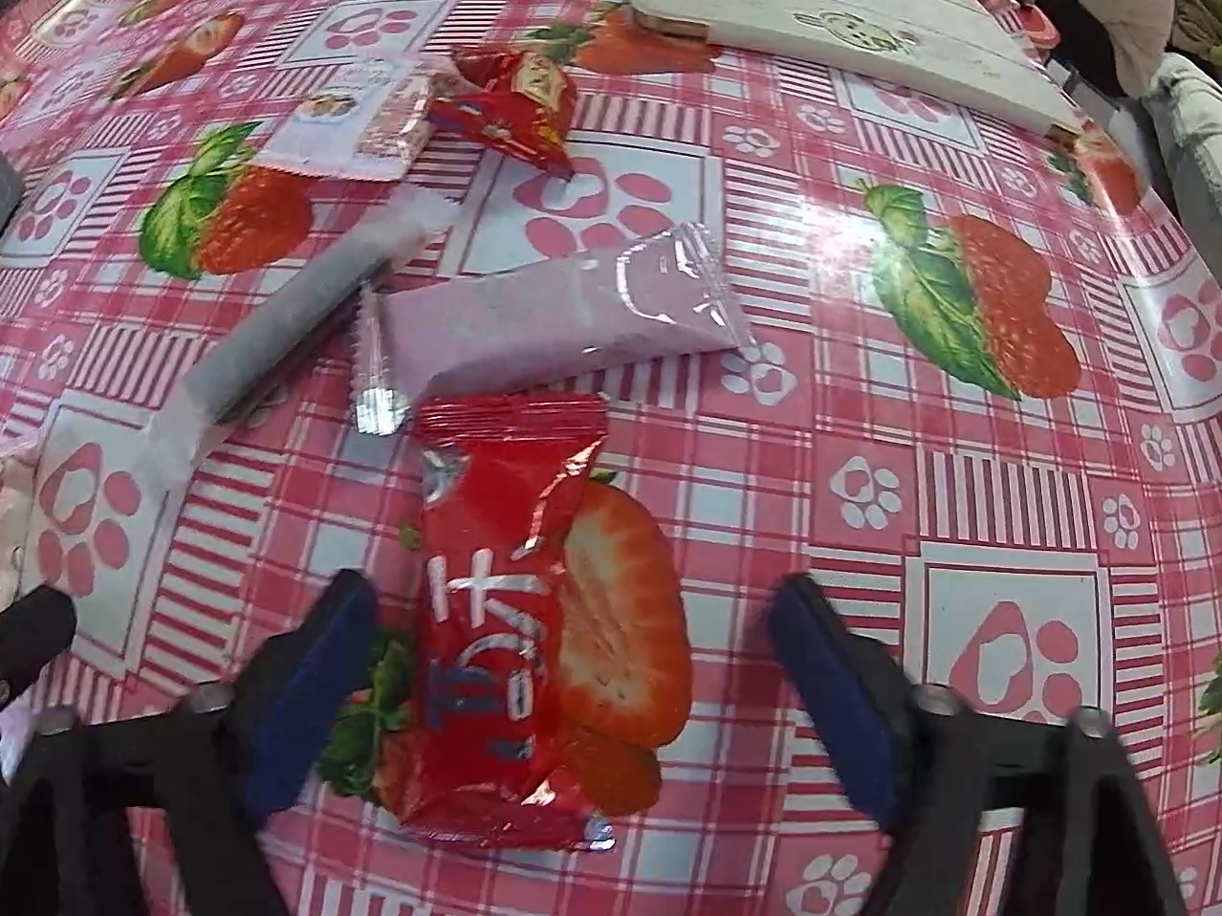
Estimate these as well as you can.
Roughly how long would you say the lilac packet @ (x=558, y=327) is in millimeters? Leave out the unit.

87

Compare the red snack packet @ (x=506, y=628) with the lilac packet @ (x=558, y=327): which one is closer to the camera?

red snack packet

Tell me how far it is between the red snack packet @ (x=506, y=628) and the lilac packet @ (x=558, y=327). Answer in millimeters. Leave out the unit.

67

